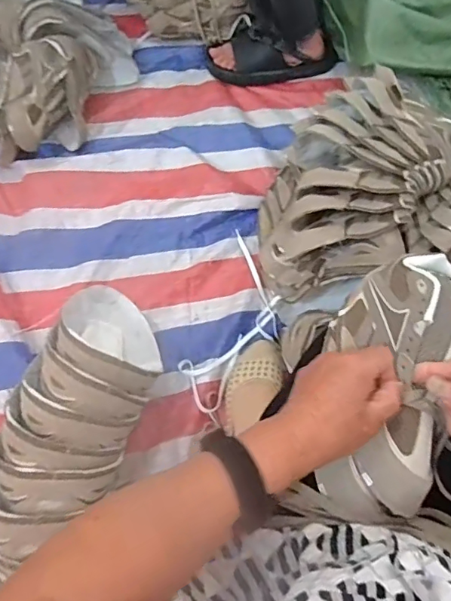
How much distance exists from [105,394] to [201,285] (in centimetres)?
30.6

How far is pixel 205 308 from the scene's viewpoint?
910mm

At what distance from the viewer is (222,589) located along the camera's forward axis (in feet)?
1.289

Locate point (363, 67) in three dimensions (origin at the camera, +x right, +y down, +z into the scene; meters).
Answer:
(0.293, -0.497, 0.959)

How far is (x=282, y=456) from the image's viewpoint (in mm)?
353

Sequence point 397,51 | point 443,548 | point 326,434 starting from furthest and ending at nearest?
1. point 397,51
2. point 443,548
3. point 326,434

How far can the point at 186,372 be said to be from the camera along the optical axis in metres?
0.857

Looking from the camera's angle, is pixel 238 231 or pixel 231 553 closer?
pixel 231 553

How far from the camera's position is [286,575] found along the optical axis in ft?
1.254

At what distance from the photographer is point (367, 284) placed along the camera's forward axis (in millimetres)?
483

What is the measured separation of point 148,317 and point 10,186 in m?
0.395

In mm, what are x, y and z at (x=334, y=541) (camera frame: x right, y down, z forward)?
(85, 184, 395)

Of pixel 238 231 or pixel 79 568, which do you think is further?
pixel 238 231

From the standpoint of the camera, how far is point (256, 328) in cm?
88.7

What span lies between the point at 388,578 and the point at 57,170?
3.000 feet

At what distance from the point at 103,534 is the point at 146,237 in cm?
68.9

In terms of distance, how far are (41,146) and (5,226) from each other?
0.186 m

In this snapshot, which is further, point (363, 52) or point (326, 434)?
point (363, 52)

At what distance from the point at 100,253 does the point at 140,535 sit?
691mm

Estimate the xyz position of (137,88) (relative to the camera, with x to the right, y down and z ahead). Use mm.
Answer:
(-200, -481, 1059)

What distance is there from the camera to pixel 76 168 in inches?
38.76

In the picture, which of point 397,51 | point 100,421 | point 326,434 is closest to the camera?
point 326,434

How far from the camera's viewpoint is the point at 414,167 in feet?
2.389
